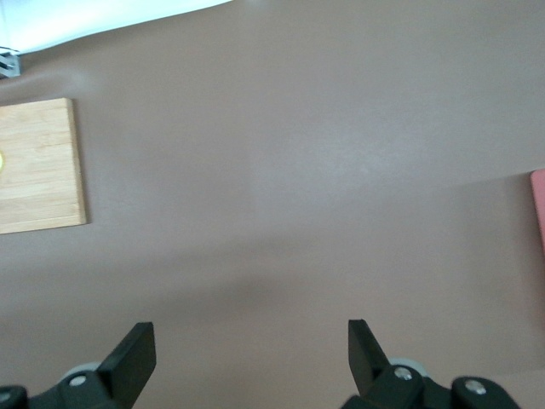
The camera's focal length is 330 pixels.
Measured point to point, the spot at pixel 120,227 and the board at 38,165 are 19.3 cm apart.
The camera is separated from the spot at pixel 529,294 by 55.6 cm.
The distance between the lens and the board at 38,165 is 61.6 cm.
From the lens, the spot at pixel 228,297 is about 60.3 cm away.
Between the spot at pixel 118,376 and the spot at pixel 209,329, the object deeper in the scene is the spot at pixel 209,329.
